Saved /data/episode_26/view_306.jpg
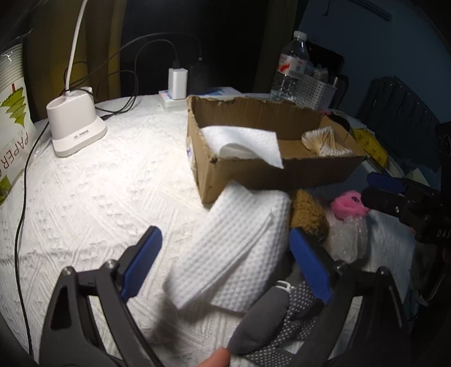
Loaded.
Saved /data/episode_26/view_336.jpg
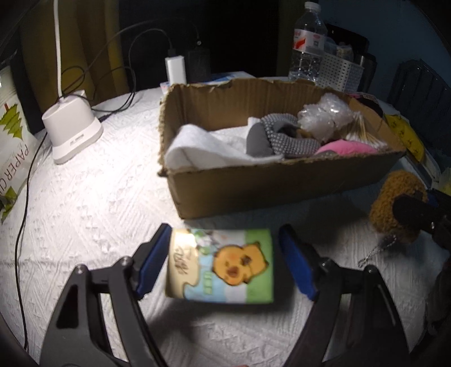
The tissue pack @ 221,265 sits 8.4cm from the camera.
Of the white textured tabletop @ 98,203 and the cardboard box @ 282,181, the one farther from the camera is the white textured tabletop.
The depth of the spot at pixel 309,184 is 11.6cm.
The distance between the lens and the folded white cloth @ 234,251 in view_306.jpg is 11.4cm.
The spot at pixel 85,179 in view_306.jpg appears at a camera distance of 16.0cm.
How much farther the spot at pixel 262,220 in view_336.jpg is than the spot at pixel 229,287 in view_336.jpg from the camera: 5.9cm.
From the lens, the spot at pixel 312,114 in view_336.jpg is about 16.4cm away.
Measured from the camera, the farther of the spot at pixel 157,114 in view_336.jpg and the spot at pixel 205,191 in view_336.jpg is the spot at pixel 157,114 in view_336.jpg.
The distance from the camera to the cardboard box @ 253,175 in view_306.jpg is 14.9cm.
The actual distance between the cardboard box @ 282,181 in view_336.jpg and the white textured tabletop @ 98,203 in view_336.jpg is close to 16.8cm.
